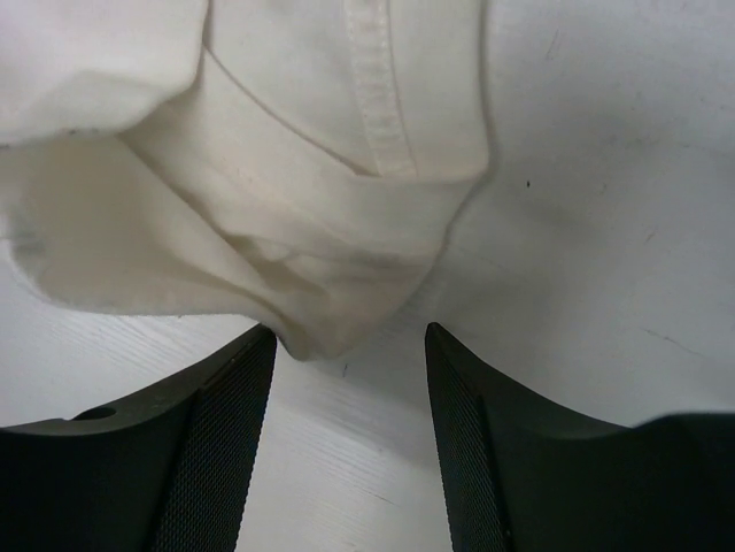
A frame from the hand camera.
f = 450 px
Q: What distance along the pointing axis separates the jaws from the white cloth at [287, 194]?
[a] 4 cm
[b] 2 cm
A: [b]
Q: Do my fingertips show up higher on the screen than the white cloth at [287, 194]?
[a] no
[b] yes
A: [a]
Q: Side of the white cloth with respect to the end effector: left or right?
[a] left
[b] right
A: [a]
